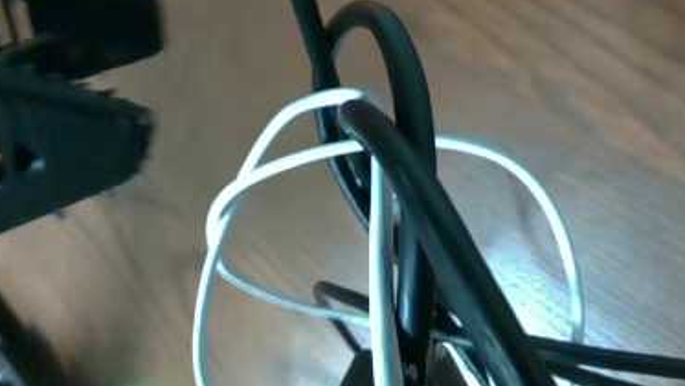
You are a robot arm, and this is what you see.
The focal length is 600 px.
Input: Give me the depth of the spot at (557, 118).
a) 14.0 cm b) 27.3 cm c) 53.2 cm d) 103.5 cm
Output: b
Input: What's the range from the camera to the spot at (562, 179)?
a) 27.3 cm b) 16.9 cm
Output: a
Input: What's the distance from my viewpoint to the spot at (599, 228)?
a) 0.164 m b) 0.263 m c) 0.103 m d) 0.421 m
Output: b
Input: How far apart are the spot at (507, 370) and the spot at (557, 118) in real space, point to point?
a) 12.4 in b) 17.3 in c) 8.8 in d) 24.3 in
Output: c
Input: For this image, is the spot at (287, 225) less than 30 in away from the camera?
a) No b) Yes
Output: b
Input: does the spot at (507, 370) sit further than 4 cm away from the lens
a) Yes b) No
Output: a
